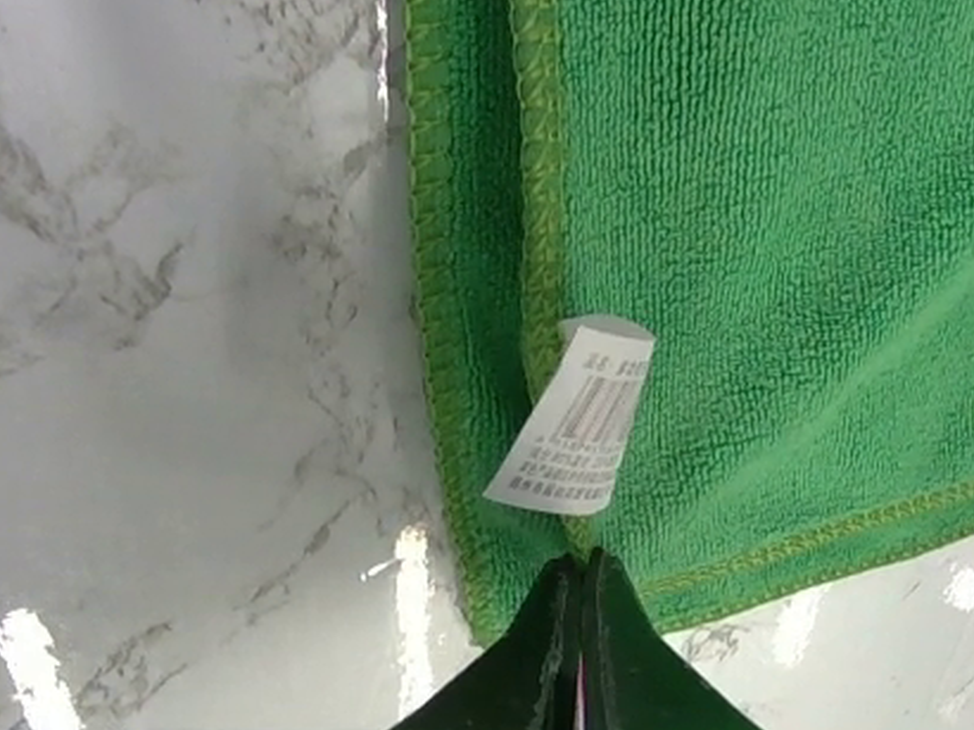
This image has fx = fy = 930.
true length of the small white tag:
3cm.
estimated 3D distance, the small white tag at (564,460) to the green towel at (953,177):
8cm.
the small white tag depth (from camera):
13cm.
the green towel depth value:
15cm.
